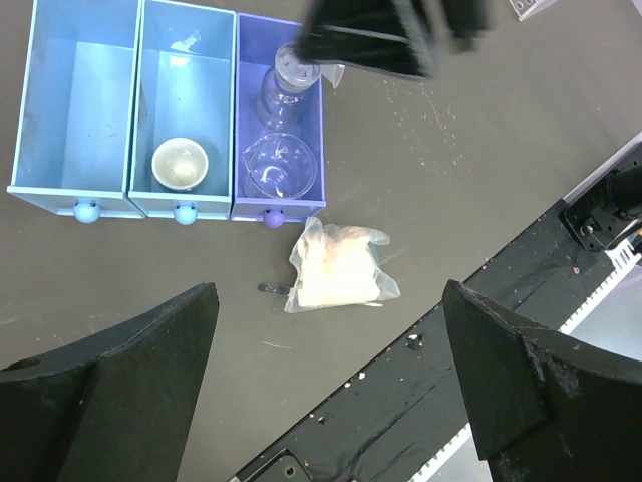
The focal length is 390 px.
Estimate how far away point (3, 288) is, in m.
0.32
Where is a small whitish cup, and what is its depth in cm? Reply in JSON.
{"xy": [179, 164], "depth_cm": 33.7}
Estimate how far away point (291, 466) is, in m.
0.36
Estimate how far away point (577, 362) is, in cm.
7.3
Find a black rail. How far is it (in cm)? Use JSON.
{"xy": [451, 403], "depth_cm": 41.0}
